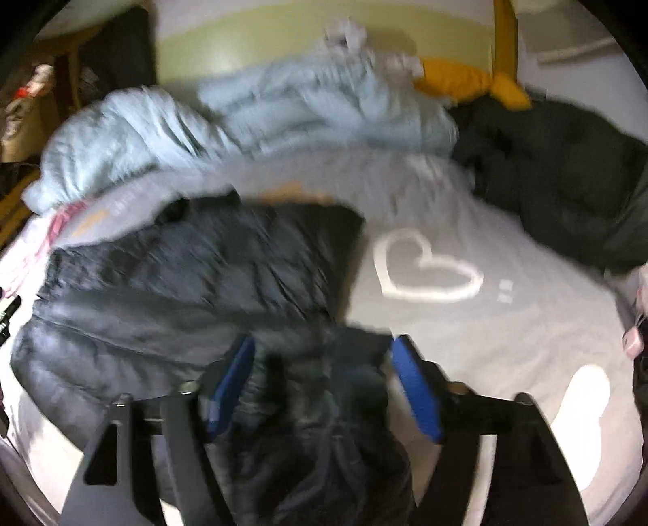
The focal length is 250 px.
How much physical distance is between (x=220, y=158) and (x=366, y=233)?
424 millimetres

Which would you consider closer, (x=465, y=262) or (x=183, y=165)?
(x=465, y=262)

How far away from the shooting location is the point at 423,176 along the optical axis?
44.2cm

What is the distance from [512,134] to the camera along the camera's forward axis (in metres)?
0.237

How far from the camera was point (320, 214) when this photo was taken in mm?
241

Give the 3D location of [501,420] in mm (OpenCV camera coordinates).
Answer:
(54, 45, 50)

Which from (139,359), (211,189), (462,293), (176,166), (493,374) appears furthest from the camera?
(176,166)

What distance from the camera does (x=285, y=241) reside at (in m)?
0.215

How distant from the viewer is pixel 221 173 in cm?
50.7

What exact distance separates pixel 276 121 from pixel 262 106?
0.196 feet

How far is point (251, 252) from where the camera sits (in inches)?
8.38

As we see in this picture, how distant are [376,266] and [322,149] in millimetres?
421

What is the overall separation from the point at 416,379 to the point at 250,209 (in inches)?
8.68

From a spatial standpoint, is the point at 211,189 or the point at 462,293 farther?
the point at 211,189

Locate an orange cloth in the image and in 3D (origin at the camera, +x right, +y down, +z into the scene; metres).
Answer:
(466, 81), at (0.466, -0.620, 0.523)

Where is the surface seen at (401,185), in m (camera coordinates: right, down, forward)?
(0.142, -0.158, 0.415)

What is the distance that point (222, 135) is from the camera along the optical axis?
500 mm

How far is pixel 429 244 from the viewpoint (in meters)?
0.290
